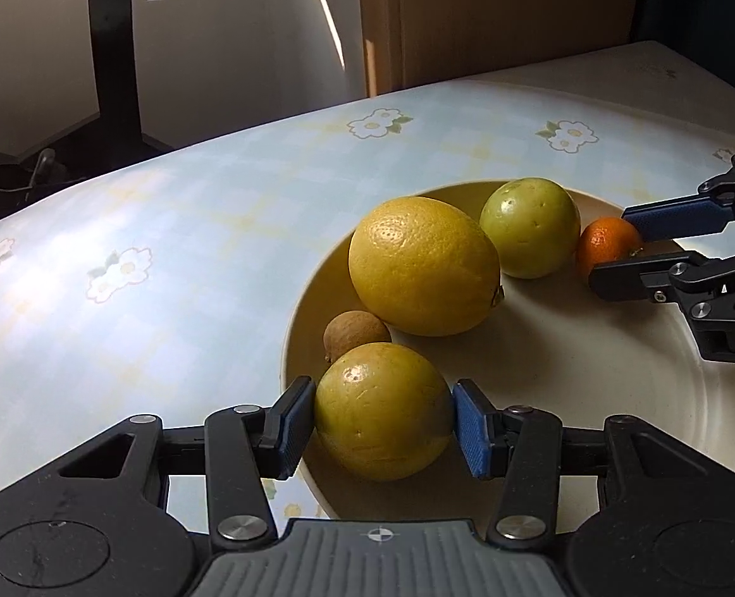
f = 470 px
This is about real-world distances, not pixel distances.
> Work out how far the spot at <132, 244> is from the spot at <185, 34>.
73.0 cm
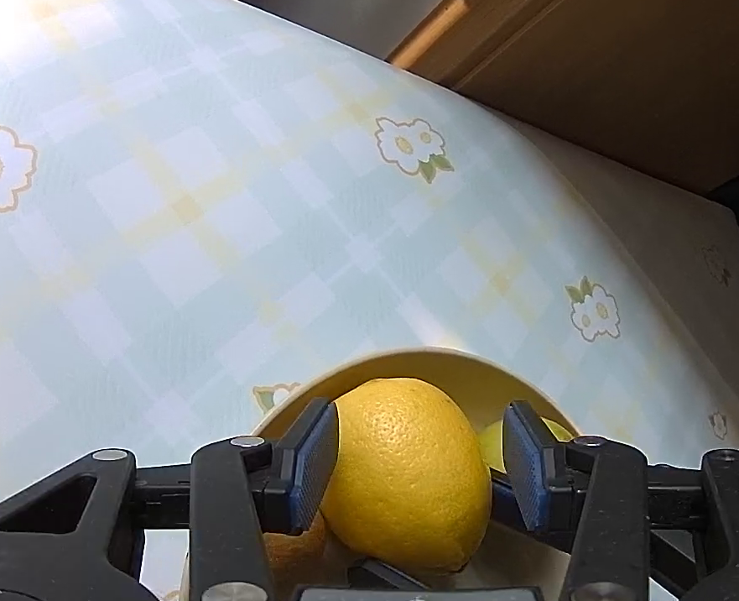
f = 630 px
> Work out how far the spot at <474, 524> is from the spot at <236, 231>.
13.4 cm
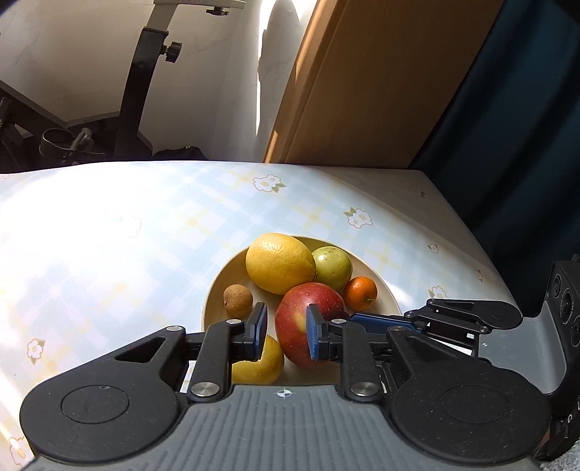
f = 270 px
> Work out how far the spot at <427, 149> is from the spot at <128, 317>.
62.9 cm
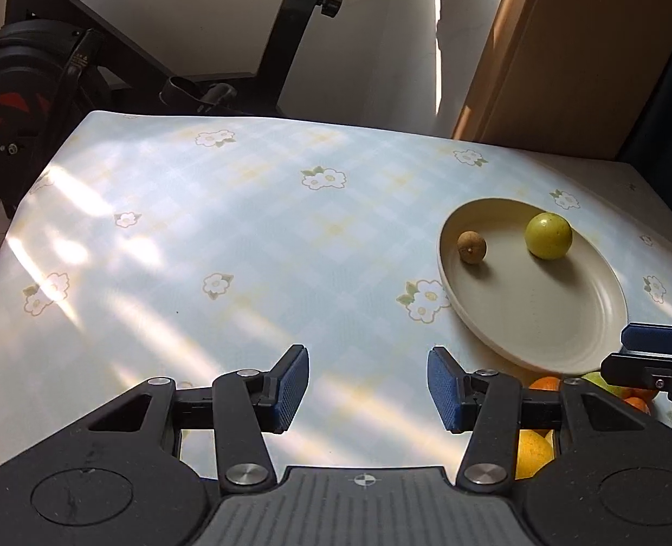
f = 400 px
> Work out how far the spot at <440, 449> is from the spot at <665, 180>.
68.4 cm
